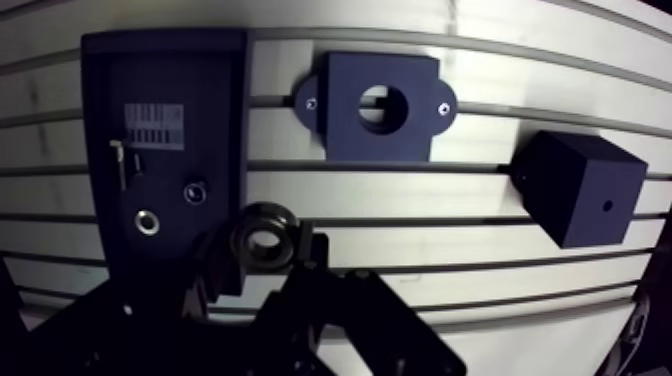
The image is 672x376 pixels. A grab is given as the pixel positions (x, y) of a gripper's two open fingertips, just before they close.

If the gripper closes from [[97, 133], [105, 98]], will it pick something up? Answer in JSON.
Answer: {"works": false, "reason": "too_narrow"}

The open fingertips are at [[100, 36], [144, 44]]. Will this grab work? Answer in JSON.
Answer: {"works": false, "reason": "too_narrow"}

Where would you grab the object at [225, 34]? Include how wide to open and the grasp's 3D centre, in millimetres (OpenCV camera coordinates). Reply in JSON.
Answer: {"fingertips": [[86, 171], [154, 154]], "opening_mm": 71, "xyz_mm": [-170, -28, 270]}

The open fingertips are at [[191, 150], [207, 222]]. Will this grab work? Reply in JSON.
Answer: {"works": true}

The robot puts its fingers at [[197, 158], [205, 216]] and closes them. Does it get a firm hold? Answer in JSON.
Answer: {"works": true}

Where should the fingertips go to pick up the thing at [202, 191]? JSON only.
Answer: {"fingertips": [[178, 173], [219, 202]]}

